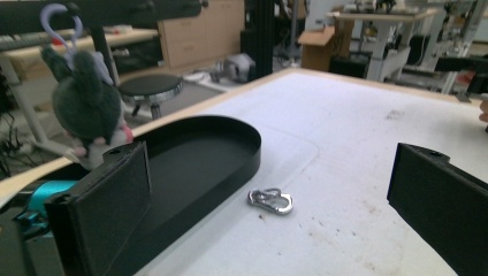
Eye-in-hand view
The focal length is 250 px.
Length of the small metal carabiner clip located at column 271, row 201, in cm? Maybe 4.7 cm.
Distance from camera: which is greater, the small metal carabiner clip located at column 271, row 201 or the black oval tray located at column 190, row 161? The black oval tray, it's more distant.
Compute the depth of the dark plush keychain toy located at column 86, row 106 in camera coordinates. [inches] The dark plush keychain toy located at column 86, row 106 sits about 8.7 in away.
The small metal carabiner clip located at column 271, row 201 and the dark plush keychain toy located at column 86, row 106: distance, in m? Estimated: 0.198 m.
